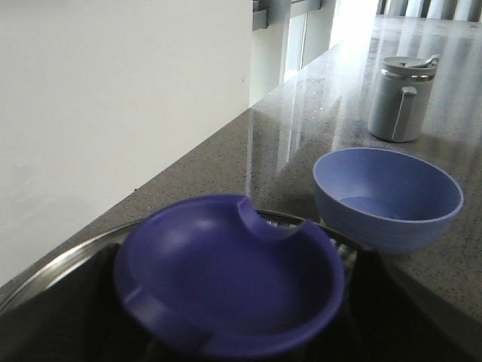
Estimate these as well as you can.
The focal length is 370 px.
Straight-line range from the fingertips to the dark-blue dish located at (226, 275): 0.7 cm.
